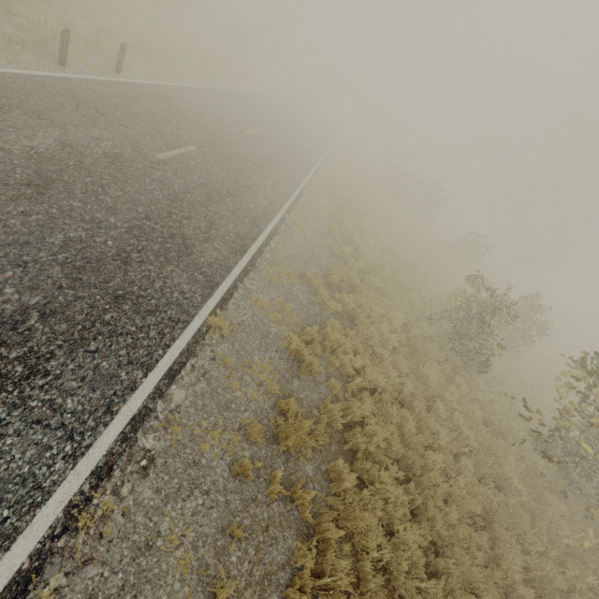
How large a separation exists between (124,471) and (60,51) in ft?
39.5

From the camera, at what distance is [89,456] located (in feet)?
11.5

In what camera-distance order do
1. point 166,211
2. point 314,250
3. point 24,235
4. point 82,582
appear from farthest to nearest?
1. point 314,250
2. point 166,211
3. point 24,235
4. point 82,582

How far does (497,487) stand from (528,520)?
35.9 inches

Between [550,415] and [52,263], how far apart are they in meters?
18.3

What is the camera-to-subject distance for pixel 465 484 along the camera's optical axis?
290 inches

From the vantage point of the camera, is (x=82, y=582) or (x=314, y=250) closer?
(x=82, y=582)

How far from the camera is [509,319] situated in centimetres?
1122

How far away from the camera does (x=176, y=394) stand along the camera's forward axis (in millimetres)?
4711

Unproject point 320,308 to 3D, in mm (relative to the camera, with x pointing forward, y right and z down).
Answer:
(8766, 616, 260)

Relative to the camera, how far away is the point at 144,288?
5398 millimetres

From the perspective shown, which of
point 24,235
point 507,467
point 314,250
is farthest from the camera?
point 314,250

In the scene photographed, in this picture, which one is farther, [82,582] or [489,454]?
[489,454]

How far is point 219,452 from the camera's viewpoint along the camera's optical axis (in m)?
4.53

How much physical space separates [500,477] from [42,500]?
33.8ft

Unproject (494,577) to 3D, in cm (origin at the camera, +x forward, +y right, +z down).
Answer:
(562, 367, 523)

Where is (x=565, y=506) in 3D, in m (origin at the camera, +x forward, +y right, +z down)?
(8.65, 7.69, 5.99)

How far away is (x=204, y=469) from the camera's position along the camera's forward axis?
4.27m

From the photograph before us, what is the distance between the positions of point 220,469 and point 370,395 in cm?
453

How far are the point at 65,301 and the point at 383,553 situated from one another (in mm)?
6384

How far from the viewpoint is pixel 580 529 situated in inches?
332

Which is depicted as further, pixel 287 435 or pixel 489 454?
pixel 489 454

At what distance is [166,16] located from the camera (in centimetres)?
2192
